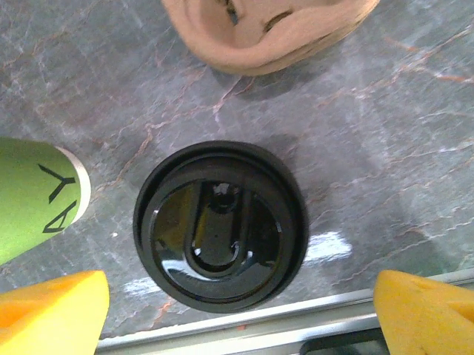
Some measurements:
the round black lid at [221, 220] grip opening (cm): 8.5
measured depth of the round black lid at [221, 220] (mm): 132
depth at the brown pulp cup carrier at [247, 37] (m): 0.173
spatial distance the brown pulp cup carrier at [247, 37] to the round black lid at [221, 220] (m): 0.112
